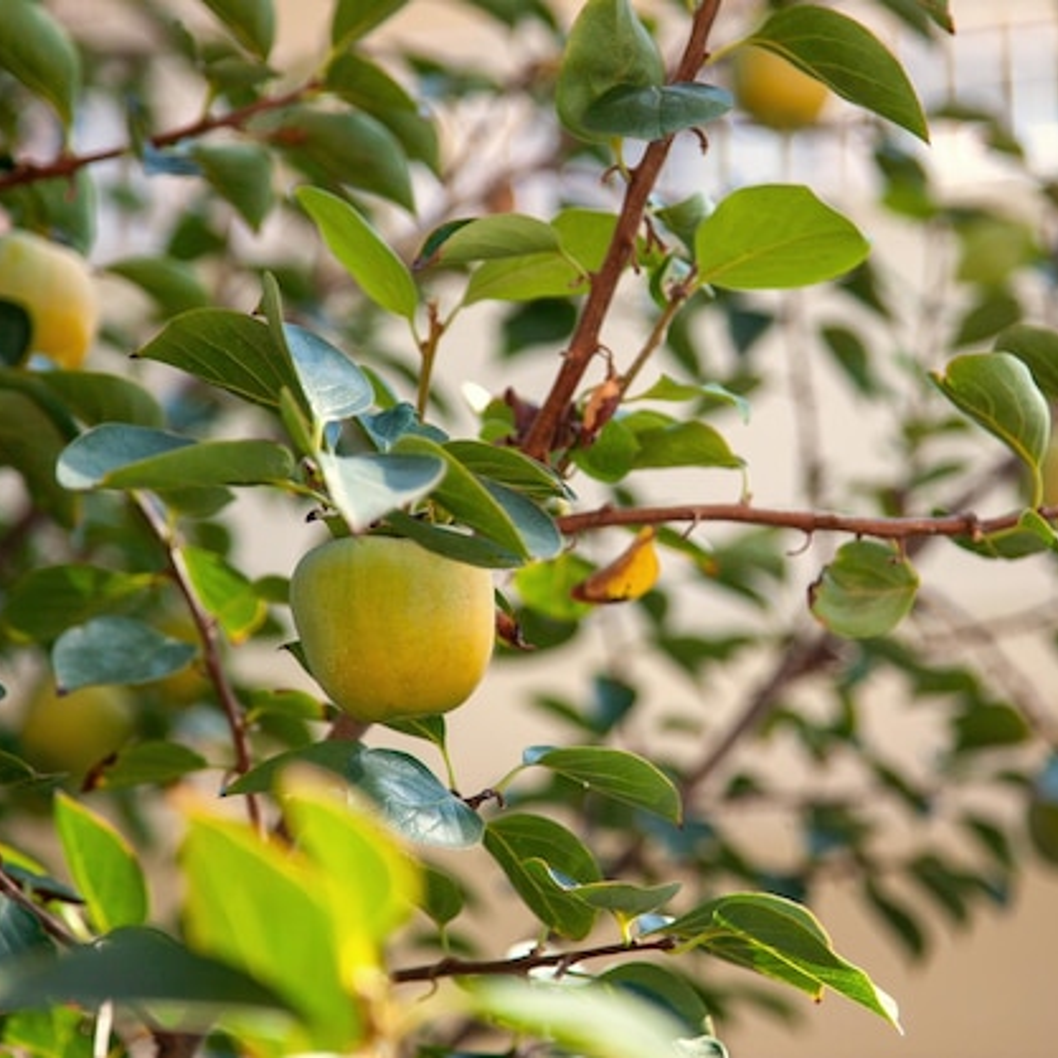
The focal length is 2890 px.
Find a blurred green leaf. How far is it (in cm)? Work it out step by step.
Position in the image: (117, 653)
Opposite edges: (54, 655), (196, 648)
Apparent span = √((196 - 54)² + (655 - 648)²) = 142 px
Real span ≈ 5.8 cm
Depth = focal length · real span / apparent span = 2890 · 5.8 / 142 = 118.0 cm
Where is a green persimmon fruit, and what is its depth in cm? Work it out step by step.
Position in the image: (391, 625)
Opposite edges: (293, 584), (488, 666)
Apparent span = √((488 - 293)² + (666 - 584)²) = 212 px
Real span ≈ 7.0 cm
Depth = focal length · real span / apparent span = 2890 · 7.0 / 212 = 95.4 cm
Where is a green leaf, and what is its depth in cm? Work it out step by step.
Position in the image: (135, 978)
Opposite edges: (1, 975), (290, 1008)
Apparent span = √((290 - 1)² + (1008 - 975)²) = 291 px
Real span ≈ 6.9 cm
Depth = focal length · real span / apparent span = 2890 · 6.9 / 291 = 68.5 cm
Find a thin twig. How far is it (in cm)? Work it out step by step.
Position in the image: (526, 962)
Opposite edges: (391, 978), (676, 945)
Apparent span = √((676 - 391)² + (978 - 945)²) = 287 px
Real span ≈ 9.6 cm
Depth = focal length · real span / apparent span = 2890 · 9.6 / 287 = 96.7 cm
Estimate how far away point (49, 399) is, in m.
1.19
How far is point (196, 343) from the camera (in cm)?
92.9
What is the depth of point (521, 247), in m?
1.04
